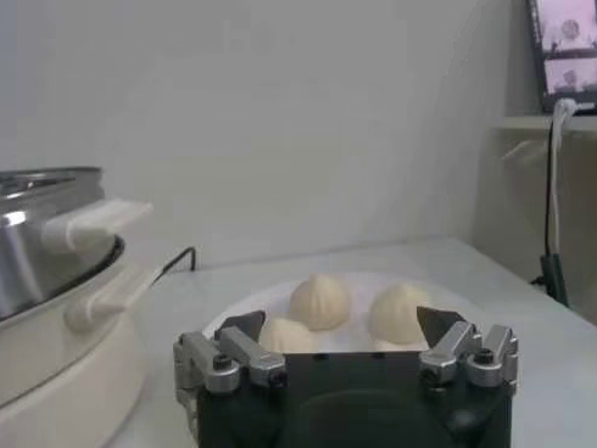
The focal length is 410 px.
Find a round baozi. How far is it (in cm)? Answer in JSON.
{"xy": [319, 308], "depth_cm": 48.8}
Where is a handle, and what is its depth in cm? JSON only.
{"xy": [89, 224], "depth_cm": 28.9}
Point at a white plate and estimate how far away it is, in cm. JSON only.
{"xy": [349, 337], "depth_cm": 47.0}
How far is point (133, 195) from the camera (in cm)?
66.7
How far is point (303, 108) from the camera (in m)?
0.694
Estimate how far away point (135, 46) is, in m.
0.612
